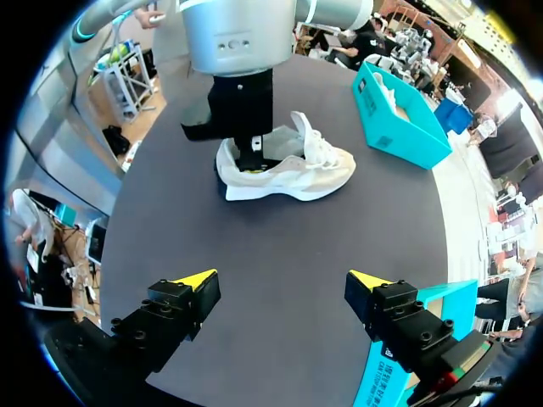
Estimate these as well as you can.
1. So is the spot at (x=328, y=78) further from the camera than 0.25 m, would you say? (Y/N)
Y
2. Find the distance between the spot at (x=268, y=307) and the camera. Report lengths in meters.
About 0.288 m from the camera.
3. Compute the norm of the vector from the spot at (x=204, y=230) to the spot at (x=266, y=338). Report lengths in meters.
Around 0.238 m.
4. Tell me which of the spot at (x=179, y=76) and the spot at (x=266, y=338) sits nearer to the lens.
I'd say the spot at (x=266, y=338).
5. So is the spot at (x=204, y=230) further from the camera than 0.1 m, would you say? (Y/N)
Y
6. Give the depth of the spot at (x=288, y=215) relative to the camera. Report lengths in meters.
0.353 m or so.
